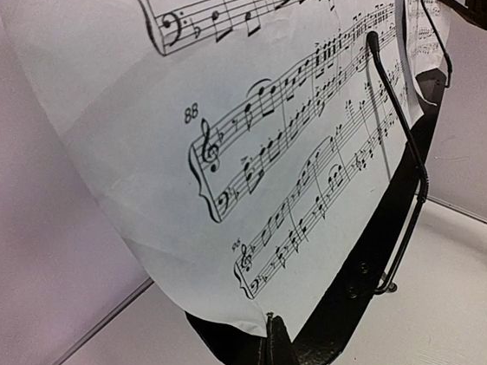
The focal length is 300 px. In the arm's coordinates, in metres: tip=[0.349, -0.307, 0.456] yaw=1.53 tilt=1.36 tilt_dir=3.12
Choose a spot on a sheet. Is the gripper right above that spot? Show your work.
Sheet: pixel (217, 107)
Spot straight below the gripper: (265, 330)
Offset right in the image ≈ -0.004 m
Offset up in the image ≈ 0.015 m
Image right, in the arm's axes = (cos(yaw), sin(yaw)) = (cos(1.53), sin(1.53)) = (0.041, 0.999)
Image up, in the arm's axes = (-sin(yaw), cos(yaw)) = (-0.999, 0.041)
Move = offset right × image right + offset up × image up = -0.004 × (0.041, 0.999) + 0.015 × (-0.999, 0.041) = (-0.015, -0.003) m
Goal = tip + move = (0.349, -0.307) + (-0.015, -0.003) = (0.334, -0.310) m
Length of the move = √((-0.015)² + (-0.003)²) = 0.015 m
Lined up (within 0.02 m)? 0.015 < 0.02, so yes
